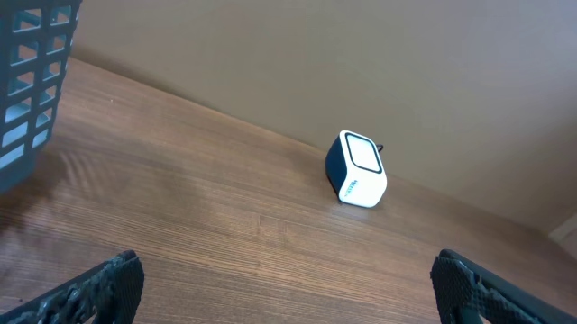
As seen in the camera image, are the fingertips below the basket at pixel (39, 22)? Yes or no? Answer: yes
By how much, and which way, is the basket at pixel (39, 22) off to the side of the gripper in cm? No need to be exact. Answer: left: 18 centimeters
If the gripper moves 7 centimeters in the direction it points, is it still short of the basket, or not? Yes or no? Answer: yes
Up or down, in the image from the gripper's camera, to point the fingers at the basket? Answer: up
